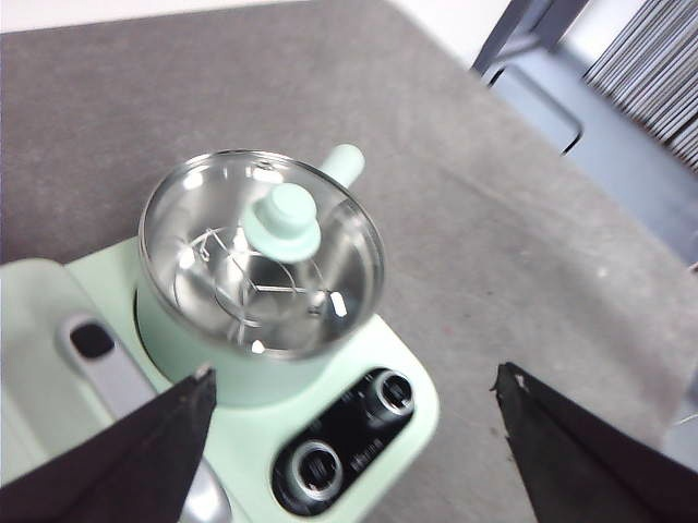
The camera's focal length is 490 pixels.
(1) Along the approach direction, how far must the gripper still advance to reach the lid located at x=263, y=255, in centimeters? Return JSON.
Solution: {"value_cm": 17.5}
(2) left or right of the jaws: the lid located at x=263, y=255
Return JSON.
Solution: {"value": "left"}
